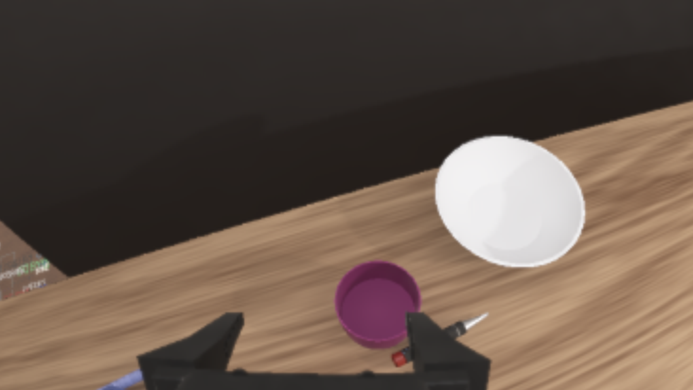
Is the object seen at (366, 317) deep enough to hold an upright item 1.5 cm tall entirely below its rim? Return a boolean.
True

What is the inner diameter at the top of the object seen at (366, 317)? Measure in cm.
6.3 cm.

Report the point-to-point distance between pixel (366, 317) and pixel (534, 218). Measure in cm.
18.0 cm.

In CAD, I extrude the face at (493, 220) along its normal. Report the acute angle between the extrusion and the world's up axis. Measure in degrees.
0°.

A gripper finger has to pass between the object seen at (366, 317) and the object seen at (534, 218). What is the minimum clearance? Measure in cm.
4.8 cm.

